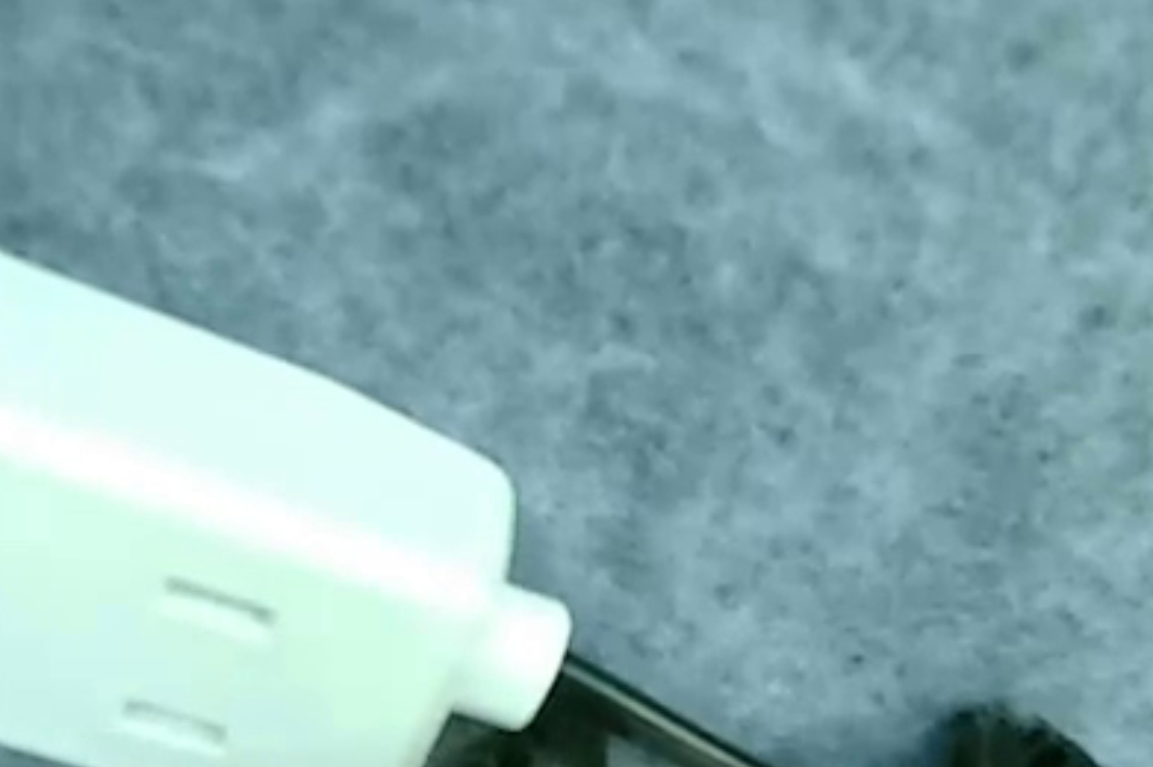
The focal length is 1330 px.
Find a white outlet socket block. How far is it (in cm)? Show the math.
Pixel: (107, 564)
Edges: (76, 764), (200, 330)
Apparent span = √((200 − 76)² + (764 − 330)²) = 451 px
True span ≈ 3.3 cm
Distance from the camera = focal length × true span / apparent span = 1330 × 3.3 / 451 = 9.7 cm
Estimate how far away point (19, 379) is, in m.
0.086
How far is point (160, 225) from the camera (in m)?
0.098
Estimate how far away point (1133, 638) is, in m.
0.114
